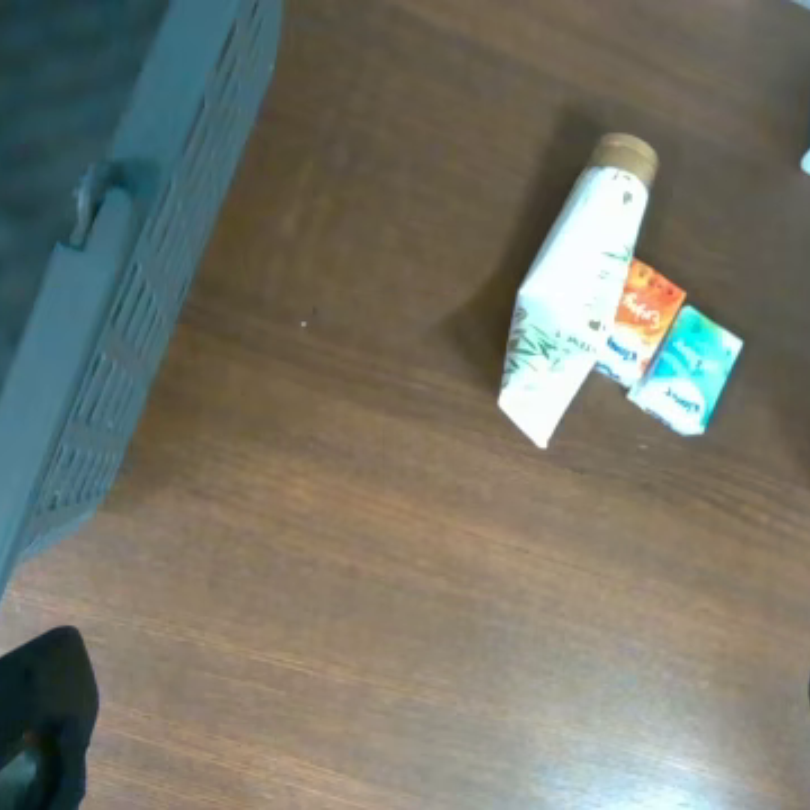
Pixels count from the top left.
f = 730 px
Operator: If the gripper fingers can only open to 2 cm, is the teal packet too wide to fit between them? Yes or no?
Robot: Yes.
Operator: Does the teal packet have to shift right or left so it's in the horizontal middle of the photo?
Robot: Left.
